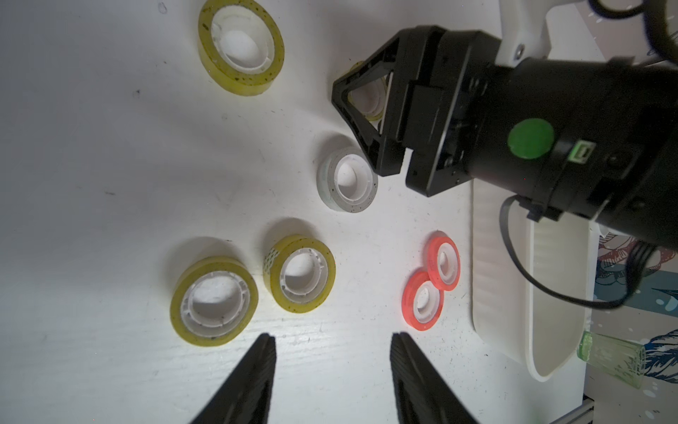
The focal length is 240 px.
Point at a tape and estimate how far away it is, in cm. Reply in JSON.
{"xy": [241, 47], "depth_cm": 15.3}
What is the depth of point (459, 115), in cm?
9.6
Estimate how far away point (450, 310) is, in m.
0.270
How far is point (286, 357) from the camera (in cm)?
17.5
